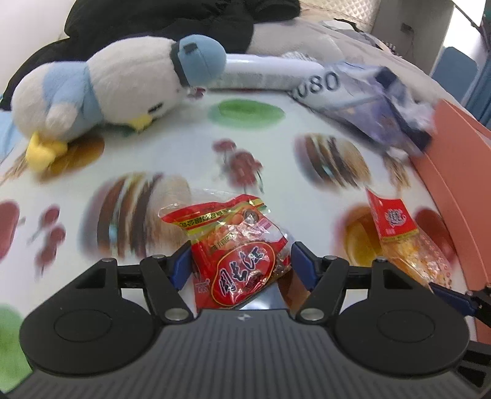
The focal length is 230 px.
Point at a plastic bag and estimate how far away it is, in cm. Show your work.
Pixel: (239, 251)
Endpoints: (194, 262), (279, 228)
Size in pixels = sqrt((279 - 194)^2 + (262 - 228)^2) = 92 px
True size ≈ 6.0 cm
Depth = focal length * true size / size in pixels = 230 * 6.0 / 92 = 15.0 cm
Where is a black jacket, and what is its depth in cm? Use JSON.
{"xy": [94, 24], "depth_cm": 28.6}
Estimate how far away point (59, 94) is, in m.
0.152
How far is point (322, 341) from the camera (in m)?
0.048
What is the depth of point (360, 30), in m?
1.084
